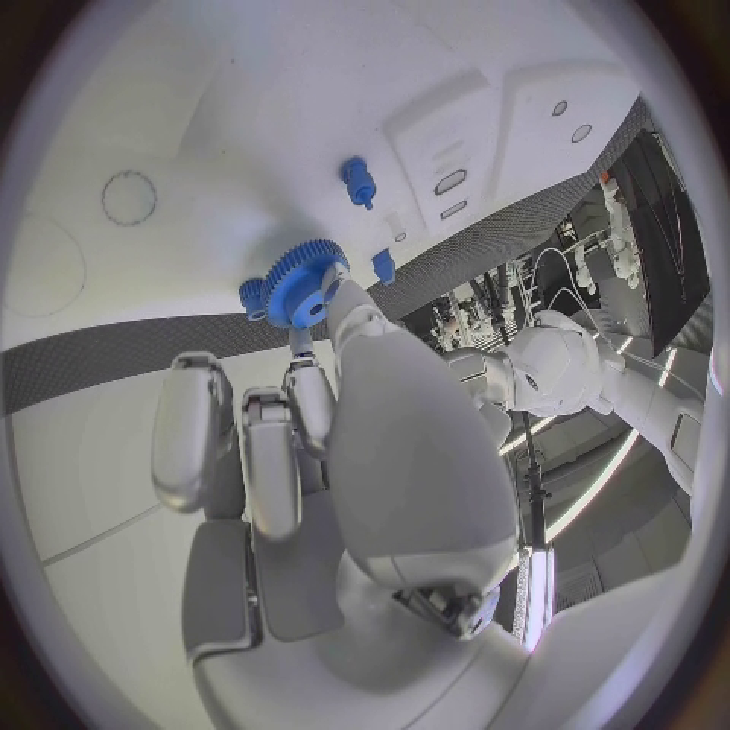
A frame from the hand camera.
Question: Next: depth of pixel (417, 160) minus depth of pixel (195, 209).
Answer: My estimate is 0.024m.

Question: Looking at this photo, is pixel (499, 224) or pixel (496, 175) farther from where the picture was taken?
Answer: Pixel (499, 224), it's more distant.

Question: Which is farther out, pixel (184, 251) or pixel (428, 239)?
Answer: Pixel (428, 239) is more distant.

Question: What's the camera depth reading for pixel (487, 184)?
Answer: The depth is 0.122m.

